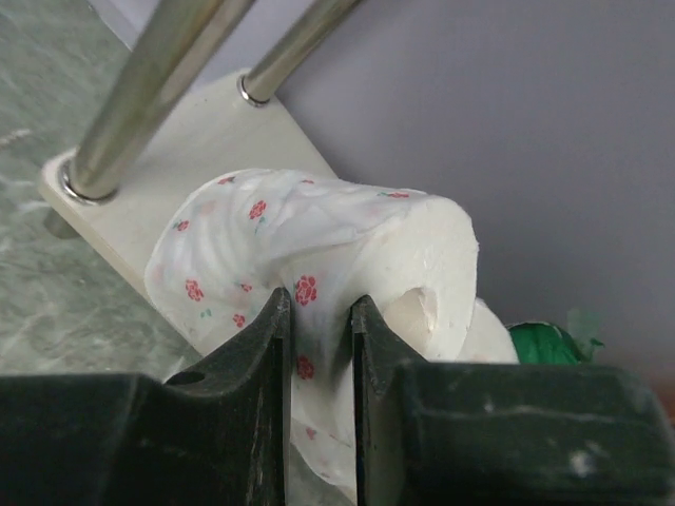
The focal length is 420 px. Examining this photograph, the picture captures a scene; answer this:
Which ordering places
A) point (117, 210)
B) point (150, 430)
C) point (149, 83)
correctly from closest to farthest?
point (150, 430)
point (149, 83)
point (117, 210)

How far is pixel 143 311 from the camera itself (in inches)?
11.50

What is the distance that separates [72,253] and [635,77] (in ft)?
1.258

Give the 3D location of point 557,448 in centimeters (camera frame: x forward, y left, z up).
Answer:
(3.0, -1.5, -1.4)

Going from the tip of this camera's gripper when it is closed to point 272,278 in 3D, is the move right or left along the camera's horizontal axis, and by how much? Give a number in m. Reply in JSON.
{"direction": "left", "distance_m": 0.023}

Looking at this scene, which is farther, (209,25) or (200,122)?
(200,122)

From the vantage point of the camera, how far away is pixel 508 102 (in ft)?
0.982

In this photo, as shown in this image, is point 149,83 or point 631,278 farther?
point 631,278

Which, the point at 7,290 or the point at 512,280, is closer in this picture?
the point at 7,290

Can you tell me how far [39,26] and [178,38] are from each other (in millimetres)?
250

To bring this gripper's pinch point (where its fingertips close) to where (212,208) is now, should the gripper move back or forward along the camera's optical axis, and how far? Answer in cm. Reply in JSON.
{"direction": "forward", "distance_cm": 3.0}

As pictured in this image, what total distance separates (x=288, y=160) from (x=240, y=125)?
4.7 cm

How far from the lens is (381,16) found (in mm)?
292

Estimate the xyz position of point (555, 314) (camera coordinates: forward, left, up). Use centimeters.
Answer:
(41.2, -21.0, -6.5)

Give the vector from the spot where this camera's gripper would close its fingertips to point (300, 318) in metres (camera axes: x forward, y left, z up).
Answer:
(-0.012, 0.012, -0.006)

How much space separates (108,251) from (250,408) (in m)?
0.198

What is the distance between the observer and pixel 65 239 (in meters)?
0.272

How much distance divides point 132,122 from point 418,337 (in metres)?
0.153

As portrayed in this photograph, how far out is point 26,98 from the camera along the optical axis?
0.282 m

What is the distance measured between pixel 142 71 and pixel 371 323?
0.424 ft

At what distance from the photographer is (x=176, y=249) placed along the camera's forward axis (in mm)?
180

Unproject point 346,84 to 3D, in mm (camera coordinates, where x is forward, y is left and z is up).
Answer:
(338, -1, 135)

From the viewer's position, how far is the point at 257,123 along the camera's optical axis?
335 mm

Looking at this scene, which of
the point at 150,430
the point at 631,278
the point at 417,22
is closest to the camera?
the point at 150,430

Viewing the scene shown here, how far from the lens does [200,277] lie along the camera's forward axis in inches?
6.67

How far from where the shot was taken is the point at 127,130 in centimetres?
18.2

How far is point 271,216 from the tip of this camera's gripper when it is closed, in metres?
0.039
